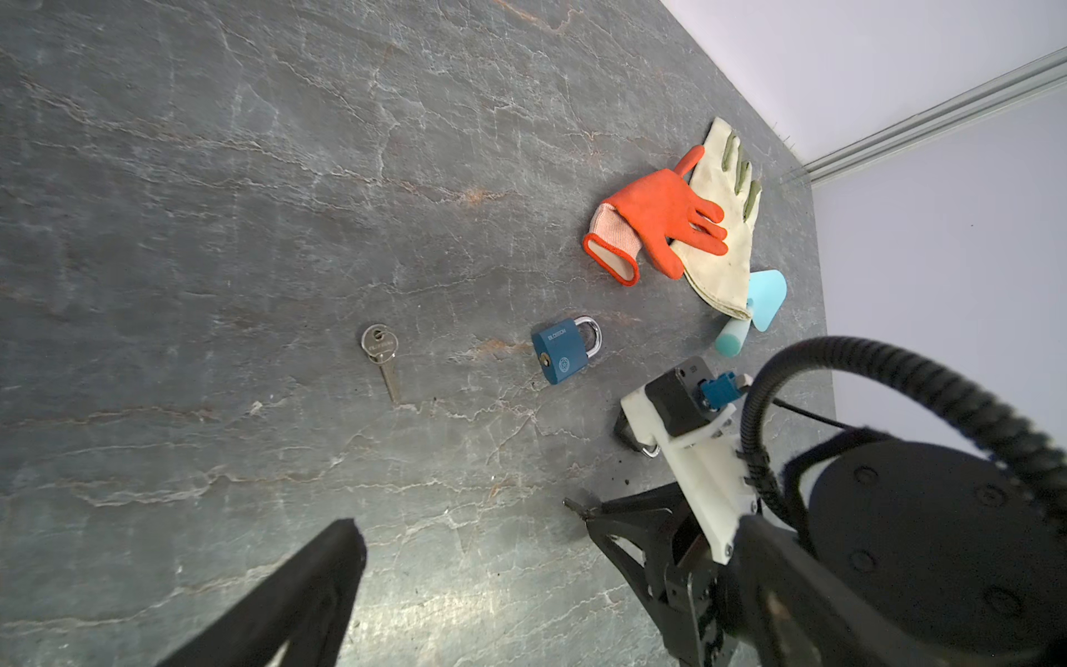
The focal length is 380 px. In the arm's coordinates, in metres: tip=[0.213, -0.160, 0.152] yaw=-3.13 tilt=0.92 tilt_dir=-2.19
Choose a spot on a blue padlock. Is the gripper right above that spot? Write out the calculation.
Blue padlock: pixel (561, 351)
Going straight down, the gripper lands at: (376, 480)
Error right in the image ~ 0.116 m
Error up in the image ~ 0.076 m
Image right, in the arm's axes = (cos(yaw), sin(yaw)) = (cos(-3.13), sin(-3.13)) = (-1.000, -0.012)
Image up, in the arm's axes = (-sin(yaw), cos(yaw)) = (0.012, -1.000)
Move = error right * image right + error up * image up = 0.116 * (-1.000, -0.012) + 0.076 * (0.012, -1.000) = (-0.115, -0.077) m
Target = tip + move = (0.213, -0.160) + (-0.115, -0.077) = (0.098, -0.237) m
Length of the move = sqrt((-0.115)**2 + (-0.077)**2) = 0.138 m
Lined up (within 0.02 m)? 0.138 >= 0.02, so no
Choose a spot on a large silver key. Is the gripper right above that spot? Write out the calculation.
Large silver key: pixel (379, 341)
Going straight down, the gripper lands at: (376, 480)
Error right in the image ~ -0.005 m
Error up in the image ~ 0.071 m
Image right, in the arm's axes = (cos(yaw), sin(yaw)) = (cos(-3.13), sin(-3.13)) = (-1.000, -0.012)
Image up, in the arm's axes = (-sin(yaw), cos(yaw)) = (0.012, -1.000)
Move = error right * image right + error up * image up = -0.005 * (-1.000, -0.012) + 0.071 * (0.012, -1.000) = (0.006, -0.071) m
Target = tip + move = (0.213, -0.160) + (0.006, -0.071) = (0.219, -0.231) m
Length of the move = sqrt(0.006**2 + (-0.071)**2) = 0.071 m
Lined up (within 0.02 m)? 0.071 >= 0.02, so no
